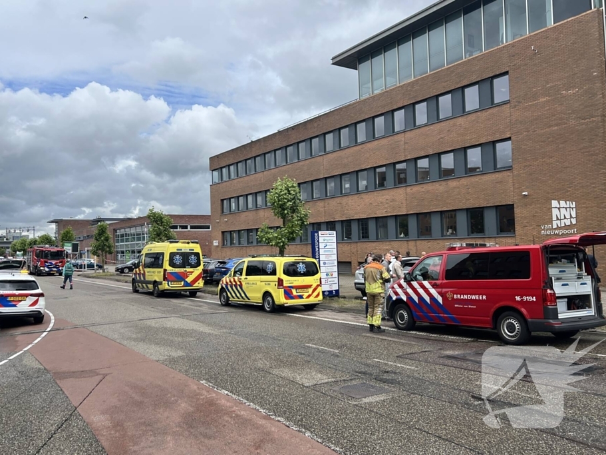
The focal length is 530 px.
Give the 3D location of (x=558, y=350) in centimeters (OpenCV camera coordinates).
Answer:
(460, 221, 970)

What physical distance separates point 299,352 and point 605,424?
5.27 m

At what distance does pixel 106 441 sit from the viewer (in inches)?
206

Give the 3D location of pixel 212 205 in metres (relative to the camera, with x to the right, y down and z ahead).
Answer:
(-9.07, -2.20, 53.25)

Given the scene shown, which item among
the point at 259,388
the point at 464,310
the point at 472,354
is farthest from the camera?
the point at 464,310

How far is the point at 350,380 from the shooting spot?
7.49 m

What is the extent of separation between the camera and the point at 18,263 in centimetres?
3807

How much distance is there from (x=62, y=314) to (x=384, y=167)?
2097 centimetres

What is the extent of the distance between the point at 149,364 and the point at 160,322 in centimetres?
562

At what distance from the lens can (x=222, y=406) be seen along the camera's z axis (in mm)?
6351

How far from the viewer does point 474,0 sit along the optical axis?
91.2 feet

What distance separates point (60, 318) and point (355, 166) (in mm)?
22495

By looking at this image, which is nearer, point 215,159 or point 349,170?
point 349,170

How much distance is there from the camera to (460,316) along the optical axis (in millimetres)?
11258

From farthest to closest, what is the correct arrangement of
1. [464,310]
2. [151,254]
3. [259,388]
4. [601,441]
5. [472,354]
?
1. [151,254]
2. [464,310]
3. [472,354]
4. [259,388]
5. [601,441]

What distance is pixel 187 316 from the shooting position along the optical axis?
15807mm

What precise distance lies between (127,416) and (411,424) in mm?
3175

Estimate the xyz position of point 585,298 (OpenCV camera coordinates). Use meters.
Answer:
(5.45, 1.36, 10.41)

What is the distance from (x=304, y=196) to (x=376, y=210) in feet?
27.6

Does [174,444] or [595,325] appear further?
[595,325]

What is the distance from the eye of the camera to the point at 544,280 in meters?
9.72

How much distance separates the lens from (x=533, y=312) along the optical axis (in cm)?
983

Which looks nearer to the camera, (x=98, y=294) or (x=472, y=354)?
(x=472, y=354)
